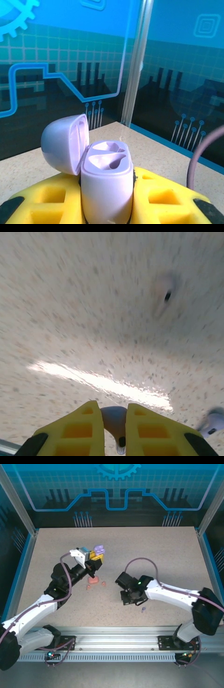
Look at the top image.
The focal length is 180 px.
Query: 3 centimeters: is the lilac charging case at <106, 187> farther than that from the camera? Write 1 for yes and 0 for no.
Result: 1
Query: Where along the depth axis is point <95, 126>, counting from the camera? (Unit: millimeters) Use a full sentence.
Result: In camera coordinates, point <95, 126> has a depth of 828 millimeters.
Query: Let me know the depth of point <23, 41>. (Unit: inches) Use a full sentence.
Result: Point <23, 41> has a depth from the camera of 19.2 inches.
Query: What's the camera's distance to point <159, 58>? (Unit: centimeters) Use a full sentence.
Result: In camera coordinates, point <159, 58> has a depth of 78.9 centimeters.
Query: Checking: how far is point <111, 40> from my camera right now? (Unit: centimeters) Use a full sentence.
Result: The distance between the lens and point <111, 40> is 72.0 centimeters.
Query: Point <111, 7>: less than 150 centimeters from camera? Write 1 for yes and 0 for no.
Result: 1
